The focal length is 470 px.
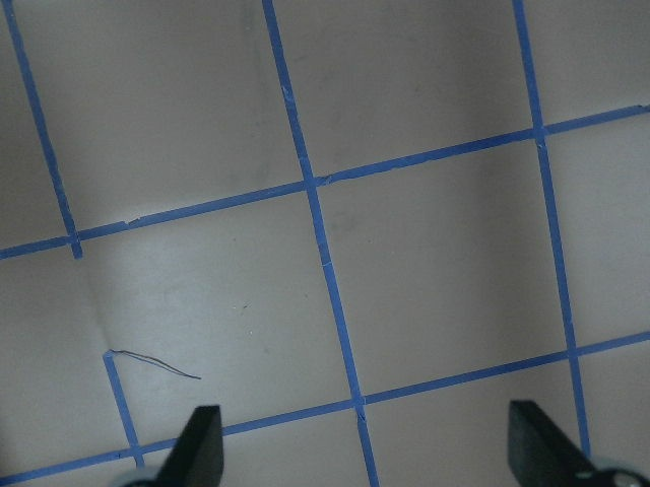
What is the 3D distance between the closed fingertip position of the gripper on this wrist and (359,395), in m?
0.366

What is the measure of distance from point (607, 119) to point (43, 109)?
562 mm

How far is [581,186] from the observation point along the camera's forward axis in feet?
1.594

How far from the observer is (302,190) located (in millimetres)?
478

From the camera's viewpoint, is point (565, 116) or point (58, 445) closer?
point (565, 116)

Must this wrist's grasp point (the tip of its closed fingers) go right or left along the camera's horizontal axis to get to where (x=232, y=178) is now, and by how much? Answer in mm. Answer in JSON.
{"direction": "left", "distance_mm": 107}

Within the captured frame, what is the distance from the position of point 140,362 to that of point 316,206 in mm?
248

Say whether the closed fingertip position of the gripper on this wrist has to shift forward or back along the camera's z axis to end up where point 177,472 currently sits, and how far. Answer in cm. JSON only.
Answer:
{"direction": "back", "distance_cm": 5.0}

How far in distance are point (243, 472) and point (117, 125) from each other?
0.389 metres

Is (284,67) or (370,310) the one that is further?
(370,310)

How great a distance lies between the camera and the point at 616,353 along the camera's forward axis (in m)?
0.512

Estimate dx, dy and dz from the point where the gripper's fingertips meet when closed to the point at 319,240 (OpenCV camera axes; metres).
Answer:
(-0.020, -0.060, 0.325)

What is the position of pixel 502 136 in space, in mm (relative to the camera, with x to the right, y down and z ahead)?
(177, -108, 477)

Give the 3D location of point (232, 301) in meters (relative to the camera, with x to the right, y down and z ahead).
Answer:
(-0.099, 0.061, 0.491)

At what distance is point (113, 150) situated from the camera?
467 millimetres

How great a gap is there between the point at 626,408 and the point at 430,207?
0.318 meters

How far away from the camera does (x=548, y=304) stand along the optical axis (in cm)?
50.2

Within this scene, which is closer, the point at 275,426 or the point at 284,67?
the point at 284,67

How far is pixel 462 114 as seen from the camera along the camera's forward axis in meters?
0.472

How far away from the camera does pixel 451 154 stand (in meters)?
0.478

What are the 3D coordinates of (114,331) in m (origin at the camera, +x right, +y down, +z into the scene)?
(-0.222, 0.092, 0.492)

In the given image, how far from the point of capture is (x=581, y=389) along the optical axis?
0.517 meters

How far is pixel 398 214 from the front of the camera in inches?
19.07

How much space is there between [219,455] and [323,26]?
0.418 meters

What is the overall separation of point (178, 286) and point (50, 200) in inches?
6.00
